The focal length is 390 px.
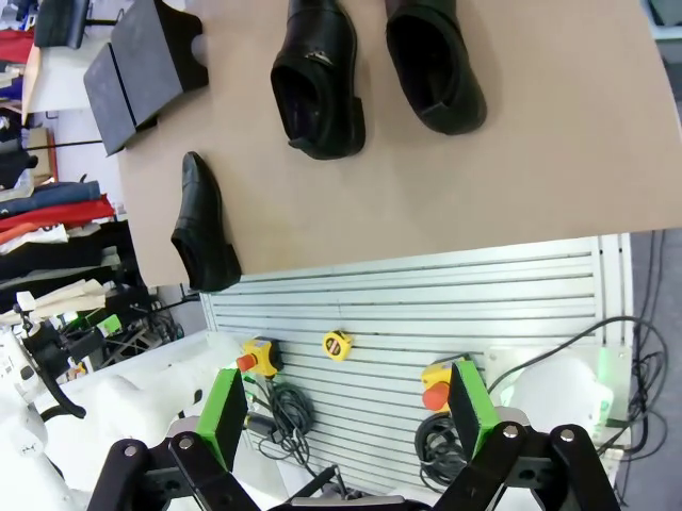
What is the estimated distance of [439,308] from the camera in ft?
2.088

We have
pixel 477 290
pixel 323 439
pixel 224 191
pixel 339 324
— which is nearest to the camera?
pixel 477 290

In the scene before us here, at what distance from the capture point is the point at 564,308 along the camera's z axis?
50.4cm

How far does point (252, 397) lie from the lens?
3.131 feet

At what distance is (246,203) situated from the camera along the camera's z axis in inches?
26.06

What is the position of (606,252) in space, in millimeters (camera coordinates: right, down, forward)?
(370, -14, 450)

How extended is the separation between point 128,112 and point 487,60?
74.9 centimetres

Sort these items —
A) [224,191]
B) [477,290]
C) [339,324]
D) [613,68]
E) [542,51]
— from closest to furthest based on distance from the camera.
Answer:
[613,68], [542,51], [477,290], [224,191], [339,324]

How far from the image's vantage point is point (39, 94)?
2382 mm

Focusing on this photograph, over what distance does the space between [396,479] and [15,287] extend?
1680 mm

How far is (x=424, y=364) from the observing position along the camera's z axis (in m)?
0.681

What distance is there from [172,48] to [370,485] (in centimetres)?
105.5

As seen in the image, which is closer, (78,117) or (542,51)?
(542,51)

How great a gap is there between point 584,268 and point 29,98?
3.840m

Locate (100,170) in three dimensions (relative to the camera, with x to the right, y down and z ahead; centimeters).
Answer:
(-233.3, -89.3, 319.9)

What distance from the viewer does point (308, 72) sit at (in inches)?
16.31

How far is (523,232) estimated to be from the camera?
15.62 inches

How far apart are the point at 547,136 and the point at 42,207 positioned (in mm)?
1837

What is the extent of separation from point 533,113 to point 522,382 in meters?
0.389

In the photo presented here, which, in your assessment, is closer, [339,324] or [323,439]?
[339,324]

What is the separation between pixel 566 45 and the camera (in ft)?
1.023

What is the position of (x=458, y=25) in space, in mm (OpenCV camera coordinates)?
(130, -261, 356)

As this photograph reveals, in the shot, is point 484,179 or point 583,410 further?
point 583,410
